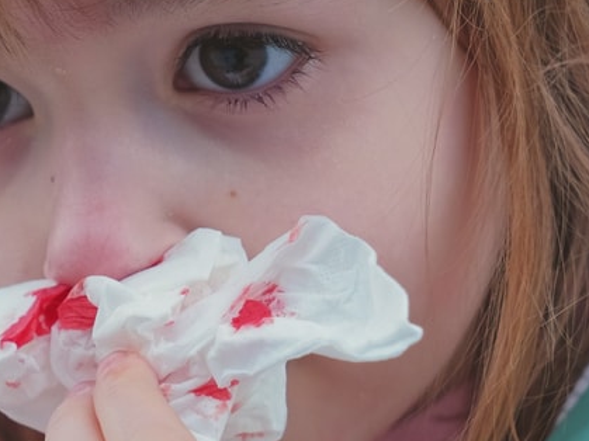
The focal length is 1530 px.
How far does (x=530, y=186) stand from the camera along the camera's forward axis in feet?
4.72

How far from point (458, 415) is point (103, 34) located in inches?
22.7

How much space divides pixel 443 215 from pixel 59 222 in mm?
353

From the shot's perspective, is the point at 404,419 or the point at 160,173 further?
the point at 404,419

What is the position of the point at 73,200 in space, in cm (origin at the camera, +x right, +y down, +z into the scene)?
(-19, -2, 130)

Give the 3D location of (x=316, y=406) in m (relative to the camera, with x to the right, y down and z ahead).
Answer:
(0.02, 0.18, 1.44)

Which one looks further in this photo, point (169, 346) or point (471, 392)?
point (471, 392)

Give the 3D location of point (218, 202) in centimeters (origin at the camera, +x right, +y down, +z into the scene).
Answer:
(-7, -2, 132)

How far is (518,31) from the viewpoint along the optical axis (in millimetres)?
1444

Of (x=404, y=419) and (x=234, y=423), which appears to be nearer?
(x=234, y=423)

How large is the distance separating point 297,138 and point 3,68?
260 mm

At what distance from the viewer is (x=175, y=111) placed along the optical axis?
1308 mm

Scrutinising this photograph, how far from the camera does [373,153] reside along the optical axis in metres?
1.34

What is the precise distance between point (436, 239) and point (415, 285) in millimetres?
47

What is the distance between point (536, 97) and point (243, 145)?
310 mm

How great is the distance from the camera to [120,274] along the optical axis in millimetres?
1300

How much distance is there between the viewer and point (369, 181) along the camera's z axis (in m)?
1.34

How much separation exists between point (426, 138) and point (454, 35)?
0.32 ft

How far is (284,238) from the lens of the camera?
1288 millimetres

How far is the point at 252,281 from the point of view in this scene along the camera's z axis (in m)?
1.28

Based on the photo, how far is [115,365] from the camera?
124 cm
